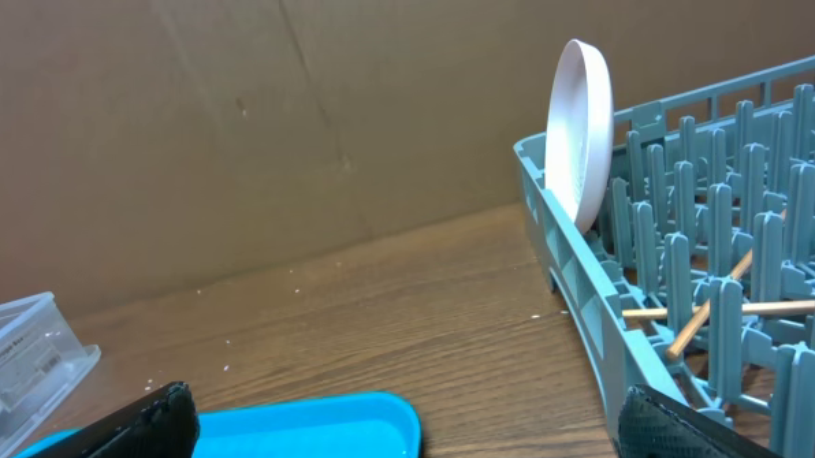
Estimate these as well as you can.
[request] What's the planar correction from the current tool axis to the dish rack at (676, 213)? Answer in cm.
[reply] 23.6 centimetres right, 6.6 centimetres down.
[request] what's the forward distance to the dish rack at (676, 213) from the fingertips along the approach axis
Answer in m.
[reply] 0.295 metres.
